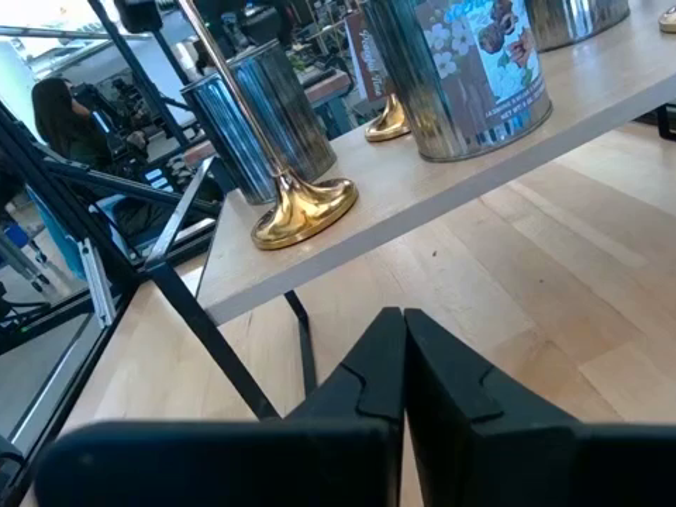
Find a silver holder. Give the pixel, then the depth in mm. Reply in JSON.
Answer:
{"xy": [486, 71], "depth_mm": 207}

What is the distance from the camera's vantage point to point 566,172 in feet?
1.522

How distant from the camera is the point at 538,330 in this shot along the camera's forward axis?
309mm

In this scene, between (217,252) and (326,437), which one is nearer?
(326,437)

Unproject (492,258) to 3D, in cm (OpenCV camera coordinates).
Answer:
(13.9, 0.4, 40.3)

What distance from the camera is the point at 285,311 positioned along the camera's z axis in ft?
1.623

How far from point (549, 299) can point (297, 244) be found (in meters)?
0.201

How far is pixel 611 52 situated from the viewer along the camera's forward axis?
0.266 meters

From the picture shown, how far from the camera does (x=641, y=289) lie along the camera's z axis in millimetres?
295

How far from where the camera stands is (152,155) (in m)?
2.137

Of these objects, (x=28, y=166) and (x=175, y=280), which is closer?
(x=175, y=280)

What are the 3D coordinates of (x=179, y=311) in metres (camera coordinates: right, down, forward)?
(-0.074, 0.028, 0.220)

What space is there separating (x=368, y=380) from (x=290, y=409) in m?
0.315

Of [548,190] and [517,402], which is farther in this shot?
[548,190]

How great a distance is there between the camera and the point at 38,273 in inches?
180.56

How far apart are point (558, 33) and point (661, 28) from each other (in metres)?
0.084

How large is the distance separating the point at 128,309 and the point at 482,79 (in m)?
0.668

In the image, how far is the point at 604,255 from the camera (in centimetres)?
33.7
